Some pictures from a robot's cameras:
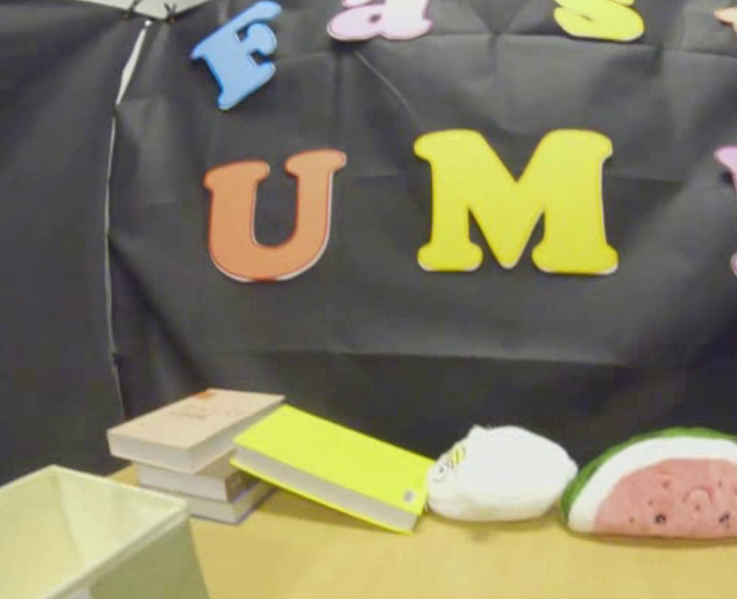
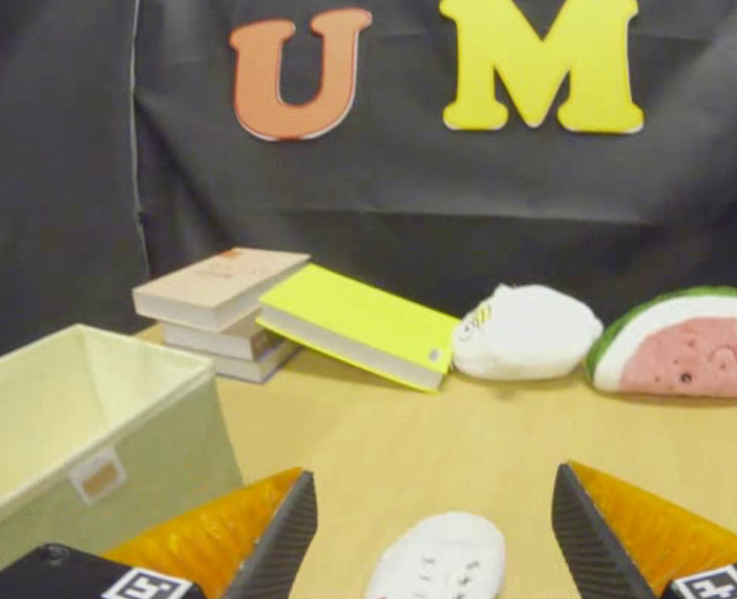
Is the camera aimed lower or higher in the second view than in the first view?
Lower.
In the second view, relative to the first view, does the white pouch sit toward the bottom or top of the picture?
Top.
